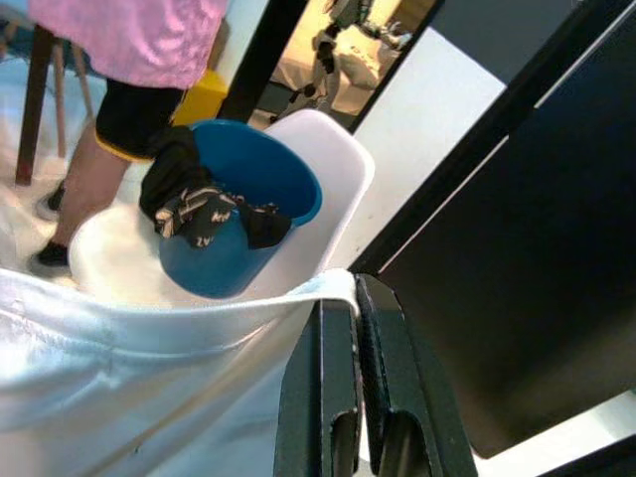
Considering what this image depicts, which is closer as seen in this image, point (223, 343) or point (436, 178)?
point (223, 343)

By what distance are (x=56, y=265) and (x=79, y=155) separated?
0.349 meters

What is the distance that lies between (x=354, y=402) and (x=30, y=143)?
1.363 m

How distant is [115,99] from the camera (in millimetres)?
761

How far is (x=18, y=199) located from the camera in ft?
3.753

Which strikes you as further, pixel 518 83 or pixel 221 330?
pixel 518 83

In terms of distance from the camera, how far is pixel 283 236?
67.6 cm

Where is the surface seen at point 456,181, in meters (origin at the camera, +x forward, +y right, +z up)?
(1.124, 0.383, 0.139)

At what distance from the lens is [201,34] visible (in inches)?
27.92

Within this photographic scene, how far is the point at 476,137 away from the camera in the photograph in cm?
102.8

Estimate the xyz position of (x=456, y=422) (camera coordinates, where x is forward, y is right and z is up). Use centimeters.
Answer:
(6.8, 2.3, -3.3)

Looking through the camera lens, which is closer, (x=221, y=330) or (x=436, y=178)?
(x=221, y=330)

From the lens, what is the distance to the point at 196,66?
0.753m

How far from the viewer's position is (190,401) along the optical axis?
0.111 metres

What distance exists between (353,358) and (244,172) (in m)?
0.792

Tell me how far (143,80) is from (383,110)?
2.149 feet

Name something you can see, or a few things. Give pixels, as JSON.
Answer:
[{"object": "bucket", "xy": [221, 263]}]

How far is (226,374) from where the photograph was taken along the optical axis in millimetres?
106
